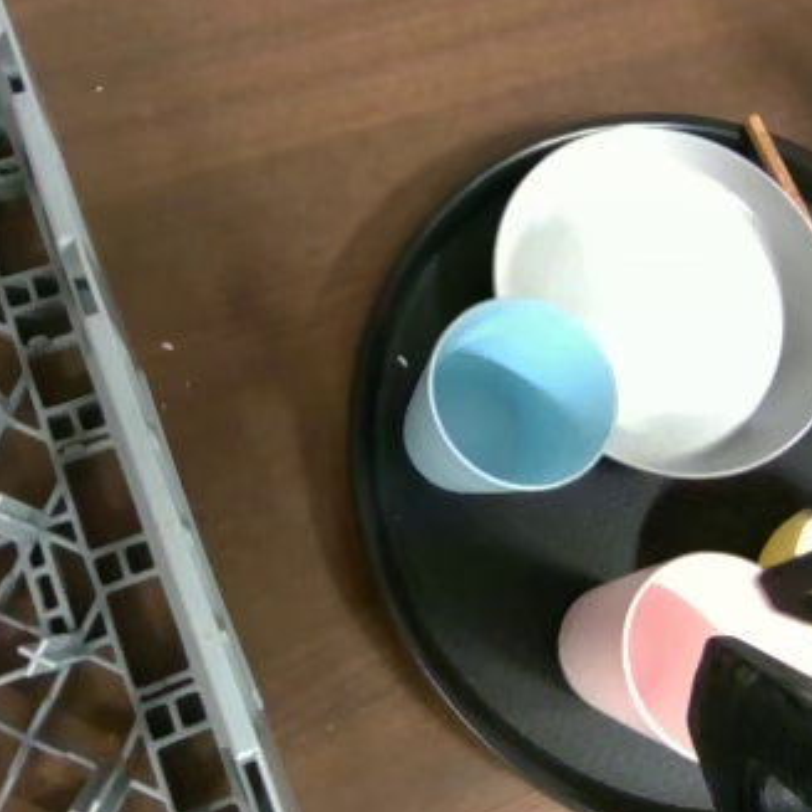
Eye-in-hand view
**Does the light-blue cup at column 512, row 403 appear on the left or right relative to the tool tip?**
right

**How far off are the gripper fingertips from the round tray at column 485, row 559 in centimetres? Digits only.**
30.0

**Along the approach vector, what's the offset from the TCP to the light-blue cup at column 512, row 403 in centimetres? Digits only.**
26.0

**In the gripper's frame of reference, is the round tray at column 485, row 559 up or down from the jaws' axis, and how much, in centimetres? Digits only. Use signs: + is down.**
16.2

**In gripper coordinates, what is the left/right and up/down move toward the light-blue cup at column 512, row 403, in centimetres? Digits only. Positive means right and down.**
(9.4, 9.1)

